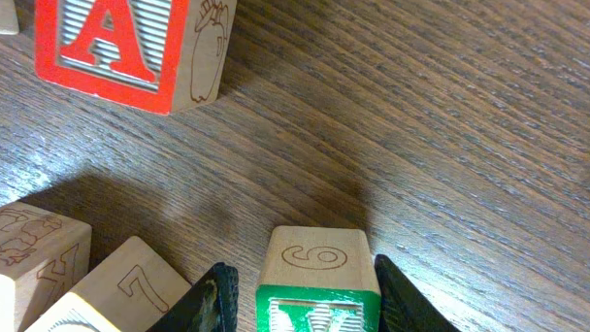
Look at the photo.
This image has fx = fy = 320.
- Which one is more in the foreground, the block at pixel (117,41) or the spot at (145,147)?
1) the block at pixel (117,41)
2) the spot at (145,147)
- 1) the block at pixel (117,41)
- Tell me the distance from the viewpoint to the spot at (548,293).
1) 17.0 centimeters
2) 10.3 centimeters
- 2) 10.3 centimeters
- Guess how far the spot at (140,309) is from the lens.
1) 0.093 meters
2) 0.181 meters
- 1) 0.093 meters
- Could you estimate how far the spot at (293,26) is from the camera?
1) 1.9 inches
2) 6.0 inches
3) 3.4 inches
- 3) 3.4 inches
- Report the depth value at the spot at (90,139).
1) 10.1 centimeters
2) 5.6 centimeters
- 1) 10.1 centimeters
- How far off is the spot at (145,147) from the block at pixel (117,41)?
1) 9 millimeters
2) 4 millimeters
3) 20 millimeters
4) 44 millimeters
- 4) 44 millimeters
